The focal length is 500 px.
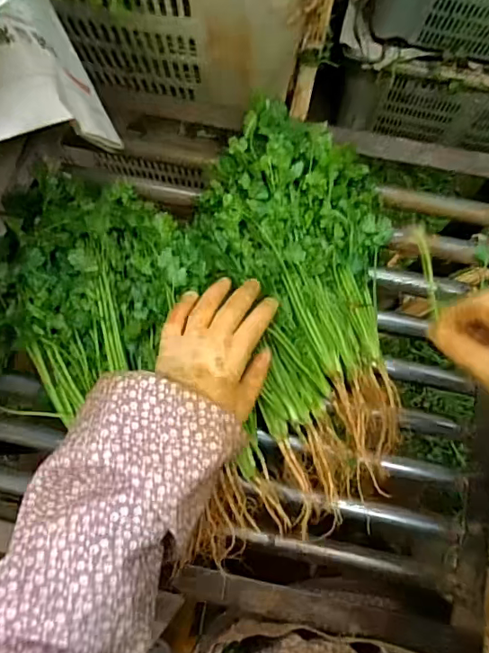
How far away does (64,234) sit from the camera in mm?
451

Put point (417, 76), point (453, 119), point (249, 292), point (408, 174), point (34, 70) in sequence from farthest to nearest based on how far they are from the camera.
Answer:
point (408, 174)
point (453, 119)
point (417, 76)
point (249, 292)
point (34, 70)

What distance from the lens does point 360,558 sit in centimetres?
46.6

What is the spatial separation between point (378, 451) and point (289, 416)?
0.306 feet

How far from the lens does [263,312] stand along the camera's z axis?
43.1 centimetres

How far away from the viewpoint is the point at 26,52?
0.34m

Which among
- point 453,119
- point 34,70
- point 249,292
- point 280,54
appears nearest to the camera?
point 34,70

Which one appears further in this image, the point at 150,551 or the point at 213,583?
the point at 213,583

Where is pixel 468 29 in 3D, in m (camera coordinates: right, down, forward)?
(0.451, -0.597, 1.008)

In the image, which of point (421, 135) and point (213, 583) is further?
point (421, 135)

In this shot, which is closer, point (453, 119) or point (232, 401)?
point (232, 401)

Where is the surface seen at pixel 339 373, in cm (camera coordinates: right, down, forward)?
(9.0, 4.5, 47.7)

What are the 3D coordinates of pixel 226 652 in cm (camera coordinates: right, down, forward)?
(-1.6, 29.5, 45.5)

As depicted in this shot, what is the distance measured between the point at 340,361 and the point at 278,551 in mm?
188

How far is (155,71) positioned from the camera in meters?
0.59

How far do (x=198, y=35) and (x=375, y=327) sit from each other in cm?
35.1

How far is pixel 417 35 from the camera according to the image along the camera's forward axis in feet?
3.44

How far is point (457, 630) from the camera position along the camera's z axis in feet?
1.48

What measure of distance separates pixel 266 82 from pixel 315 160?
13.3cm

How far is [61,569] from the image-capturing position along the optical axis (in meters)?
0.31

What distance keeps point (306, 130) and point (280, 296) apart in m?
0.17

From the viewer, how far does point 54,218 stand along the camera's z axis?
17.92 inches

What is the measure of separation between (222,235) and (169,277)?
0.06m
